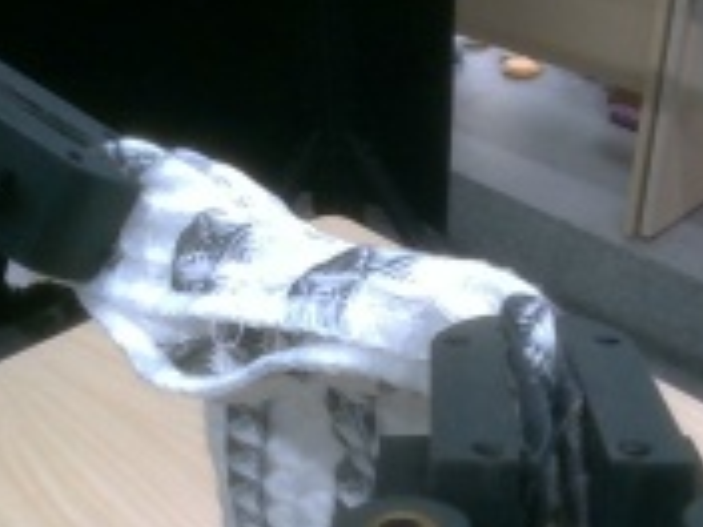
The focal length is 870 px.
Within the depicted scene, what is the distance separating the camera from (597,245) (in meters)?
1.858

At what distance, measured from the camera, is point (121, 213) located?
160 millimetres

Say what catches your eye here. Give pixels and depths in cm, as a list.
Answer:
- cloth (281, 293): 13.7 cm

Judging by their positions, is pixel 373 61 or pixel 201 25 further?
pixel 373 61

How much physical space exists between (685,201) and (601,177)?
26.3 centimetres

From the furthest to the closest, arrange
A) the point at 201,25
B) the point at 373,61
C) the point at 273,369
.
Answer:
1. the point at 373,61
2. the point at 201,25
3. the point at 273,369

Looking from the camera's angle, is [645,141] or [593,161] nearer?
[645,141]

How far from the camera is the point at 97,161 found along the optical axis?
159 mm

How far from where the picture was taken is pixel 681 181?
186.4 cm

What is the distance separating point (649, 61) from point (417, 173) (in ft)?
1.765

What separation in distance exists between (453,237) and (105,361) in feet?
4.534

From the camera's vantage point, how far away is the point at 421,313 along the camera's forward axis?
0.378 ft

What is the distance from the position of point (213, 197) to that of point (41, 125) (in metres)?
0.031

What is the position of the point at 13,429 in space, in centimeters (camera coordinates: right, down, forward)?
(-21.4, 10.7, 57.3)

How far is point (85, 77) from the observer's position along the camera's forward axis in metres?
1.325

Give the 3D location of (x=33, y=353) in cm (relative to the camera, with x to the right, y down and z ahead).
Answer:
(-22.4, 6.5, 64.0)

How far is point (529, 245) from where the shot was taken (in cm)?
188.1

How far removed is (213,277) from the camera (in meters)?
0.157
